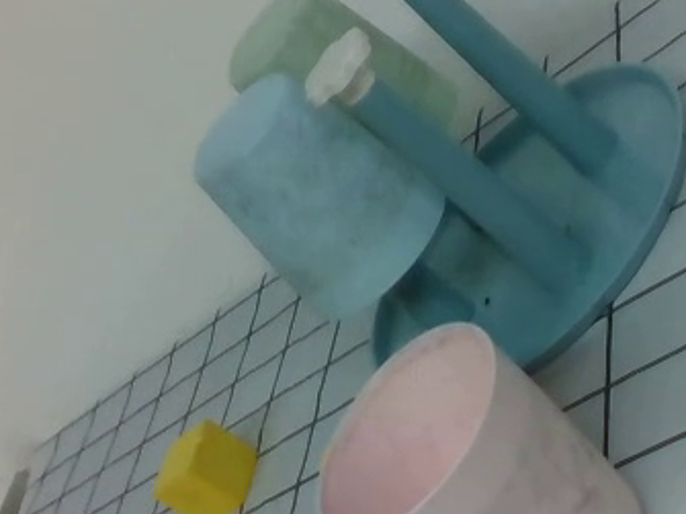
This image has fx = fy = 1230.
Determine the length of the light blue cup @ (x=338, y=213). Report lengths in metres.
0.099
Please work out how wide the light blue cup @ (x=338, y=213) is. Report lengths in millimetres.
69
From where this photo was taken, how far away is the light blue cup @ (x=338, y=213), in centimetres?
50.4
